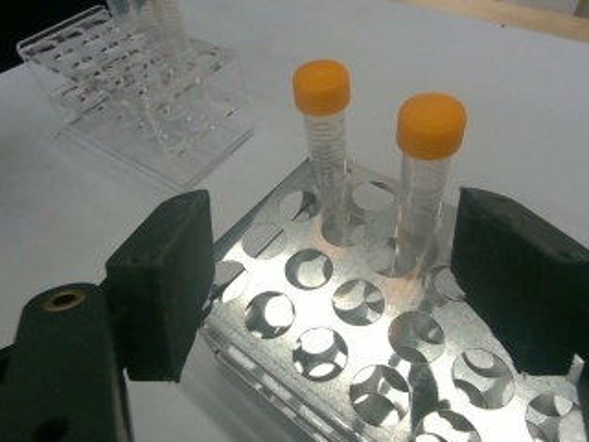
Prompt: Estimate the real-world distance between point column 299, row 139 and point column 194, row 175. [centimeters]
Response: 8.7

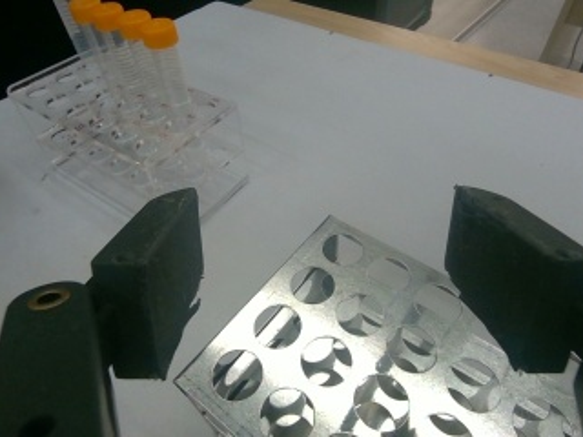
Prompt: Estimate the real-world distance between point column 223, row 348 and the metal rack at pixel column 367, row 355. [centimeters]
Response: 5.4

